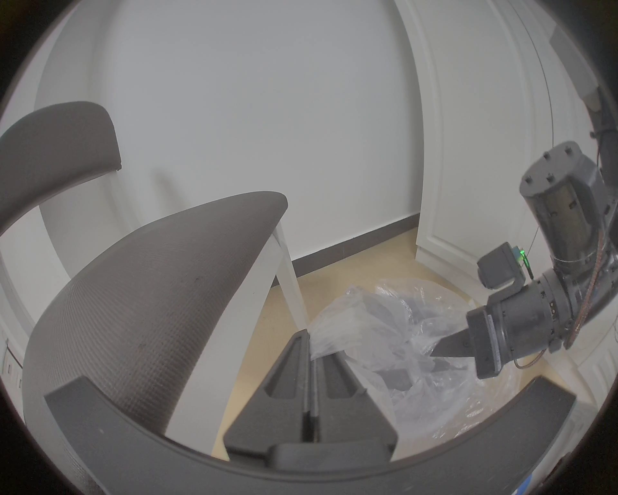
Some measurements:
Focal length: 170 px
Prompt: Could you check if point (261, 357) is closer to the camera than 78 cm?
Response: Yes

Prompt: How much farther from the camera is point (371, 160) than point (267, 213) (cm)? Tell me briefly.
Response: 45.7 cm behind.

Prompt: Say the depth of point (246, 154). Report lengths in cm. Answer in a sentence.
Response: I'd estimate 45.7 cm.

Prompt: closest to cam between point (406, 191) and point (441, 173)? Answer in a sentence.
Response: Point (441, 173) is closer to the camera.

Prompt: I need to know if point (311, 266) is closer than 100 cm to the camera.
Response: Yes

